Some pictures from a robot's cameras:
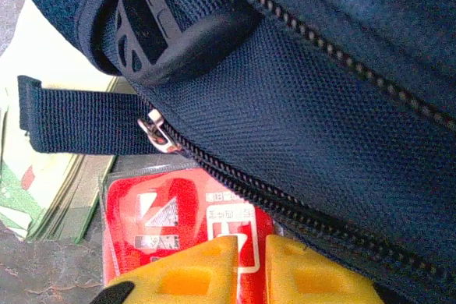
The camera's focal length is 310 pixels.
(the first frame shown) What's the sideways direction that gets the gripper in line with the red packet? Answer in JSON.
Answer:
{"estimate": "left"}
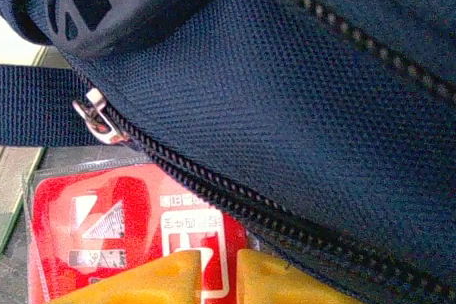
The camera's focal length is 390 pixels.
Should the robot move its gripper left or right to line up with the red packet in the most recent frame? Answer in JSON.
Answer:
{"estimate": "left"}
